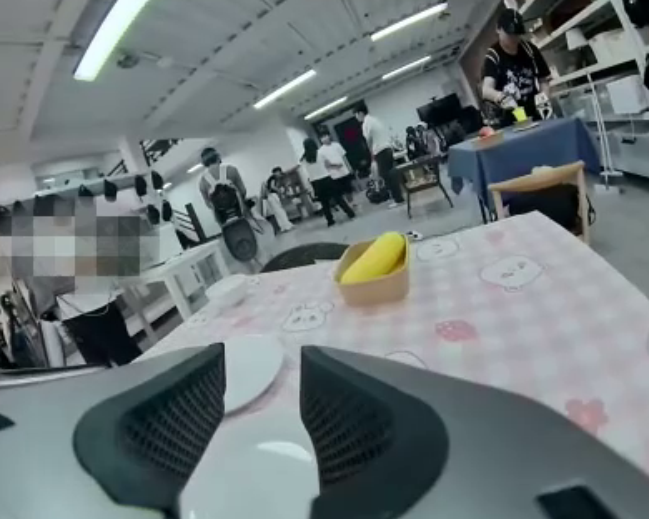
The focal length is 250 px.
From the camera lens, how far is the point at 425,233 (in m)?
2.728

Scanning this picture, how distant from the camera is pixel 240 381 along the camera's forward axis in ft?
0.987

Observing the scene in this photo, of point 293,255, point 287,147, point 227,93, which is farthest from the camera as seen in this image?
point 287,147

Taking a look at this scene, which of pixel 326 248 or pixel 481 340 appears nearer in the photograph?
pixel 481 340

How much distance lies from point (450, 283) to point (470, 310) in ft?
0.231

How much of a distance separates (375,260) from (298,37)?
4.095m

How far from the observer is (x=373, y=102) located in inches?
208.55

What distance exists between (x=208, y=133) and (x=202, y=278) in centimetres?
312.2

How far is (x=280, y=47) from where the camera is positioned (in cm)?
296.5

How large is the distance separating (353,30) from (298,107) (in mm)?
2220

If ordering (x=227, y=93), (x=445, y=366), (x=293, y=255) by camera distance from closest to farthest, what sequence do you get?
(x=445, y=366), (x=293, y=255), (x=227, y=93)

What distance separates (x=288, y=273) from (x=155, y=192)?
3.179 meters

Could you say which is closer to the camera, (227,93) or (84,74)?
(84,74)

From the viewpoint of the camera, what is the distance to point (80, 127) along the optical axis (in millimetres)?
2111

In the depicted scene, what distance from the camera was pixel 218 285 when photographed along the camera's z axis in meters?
0.571

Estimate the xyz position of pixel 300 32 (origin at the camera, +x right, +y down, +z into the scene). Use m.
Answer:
(-0.162, -3.243, 2.794)

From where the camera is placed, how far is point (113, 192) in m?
2.196

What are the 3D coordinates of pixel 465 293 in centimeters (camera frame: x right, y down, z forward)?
(18.4, 4.7, 32.7)

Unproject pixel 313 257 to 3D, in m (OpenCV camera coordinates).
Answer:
(-0.047, -0.010, 1.147)

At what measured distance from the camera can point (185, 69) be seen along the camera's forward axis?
94.41 inches

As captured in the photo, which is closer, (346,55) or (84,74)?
(84,74)

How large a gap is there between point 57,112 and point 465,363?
3901mm

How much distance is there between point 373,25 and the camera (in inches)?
131.28
